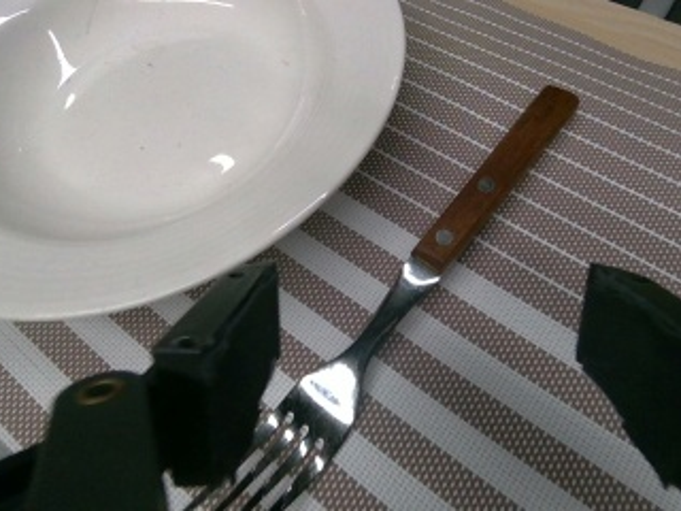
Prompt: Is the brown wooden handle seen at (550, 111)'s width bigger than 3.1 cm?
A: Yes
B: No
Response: B: No

